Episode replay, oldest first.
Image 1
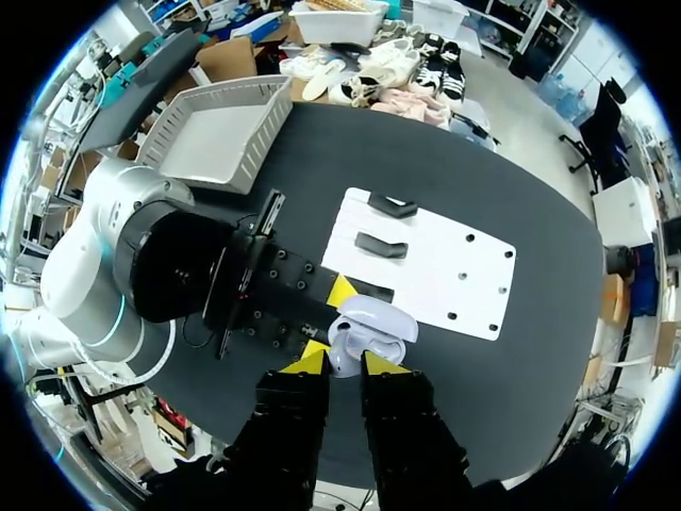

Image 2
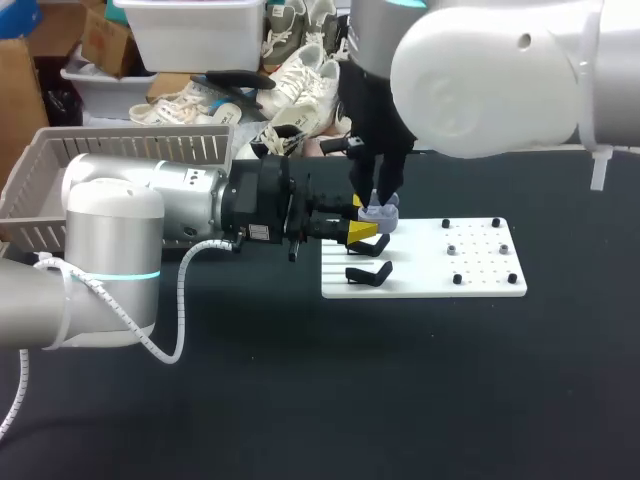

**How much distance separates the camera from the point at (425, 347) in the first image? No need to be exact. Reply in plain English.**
Roughly 12 inches.

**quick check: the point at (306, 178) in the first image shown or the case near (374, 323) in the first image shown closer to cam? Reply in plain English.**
That's the case near (374, 323) in the first image shown.

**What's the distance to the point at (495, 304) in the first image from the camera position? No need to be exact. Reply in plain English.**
Maybe 12 inches.

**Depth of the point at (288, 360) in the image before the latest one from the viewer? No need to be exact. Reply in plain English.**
12 inches from the camera.

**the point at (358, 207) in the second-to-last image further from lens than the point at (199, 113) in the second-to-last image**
No

